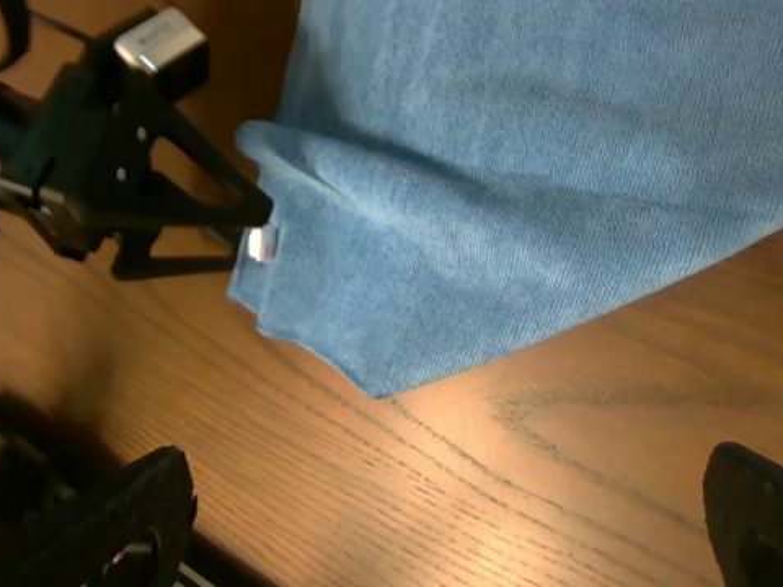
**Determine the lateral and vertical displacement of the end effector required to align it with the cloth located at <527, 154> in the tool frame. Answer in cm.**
right by 4.0, up by 2.7

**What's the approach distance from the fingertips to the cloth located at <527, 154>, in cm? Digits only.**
18.1

